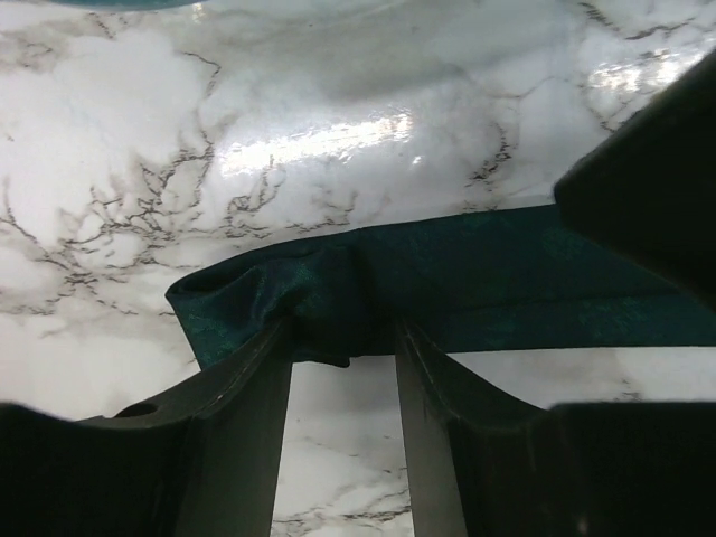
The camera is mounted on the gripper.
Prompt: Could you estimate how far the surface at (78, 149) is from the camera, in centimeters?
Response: 16.7

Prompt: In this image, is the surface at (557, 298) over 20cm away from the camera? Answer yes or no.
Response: No

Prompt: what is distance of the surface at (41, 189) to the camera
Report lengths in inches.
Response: 6.8

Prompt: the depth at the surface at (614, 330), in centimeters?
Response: 14.6

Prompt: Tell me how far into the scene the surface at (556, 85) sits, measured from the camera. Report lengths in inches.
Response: 5.3

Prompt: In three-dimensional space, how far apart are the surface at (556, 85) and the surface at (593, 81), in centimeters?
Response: 1.1

